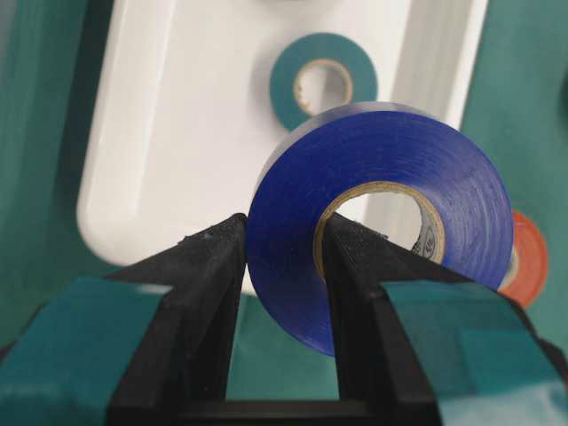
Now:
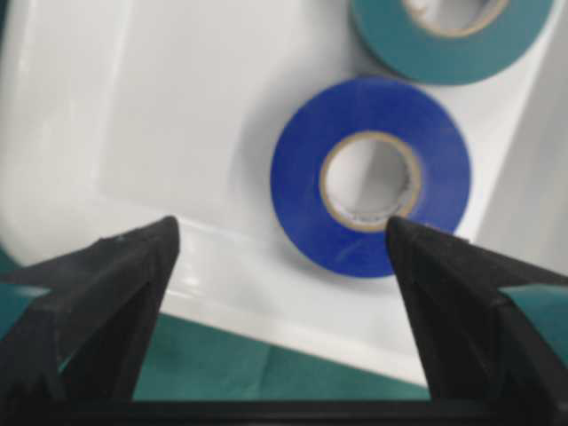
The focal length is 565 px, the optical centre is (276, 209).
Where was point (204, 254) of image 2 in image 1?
hidden
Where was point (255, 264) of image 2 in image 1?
hidden
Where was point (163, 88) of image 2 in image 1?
[171, 153]
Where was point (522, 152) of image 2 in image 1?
hidden
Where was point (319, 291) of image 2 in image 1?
hidden
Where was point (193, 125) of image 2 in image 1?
[189, 173]
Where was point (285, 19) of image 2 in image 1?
[237, 111]
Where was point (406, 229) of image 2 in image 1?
on the gripper
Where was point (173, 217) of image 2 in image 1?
moved
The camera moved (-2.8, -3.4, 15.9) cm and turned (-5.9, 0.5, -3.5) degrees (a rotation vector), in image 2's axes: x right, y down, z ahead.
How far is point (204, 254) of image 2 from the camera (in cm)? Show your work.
In image 1: hidden, so can't triangulate
Depth by eye ~ 22.7 cm
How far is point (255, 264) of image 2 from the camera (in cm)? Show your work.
In image 1: hidden, so can't triangulate
Depth by eye ~ 23.0 cm
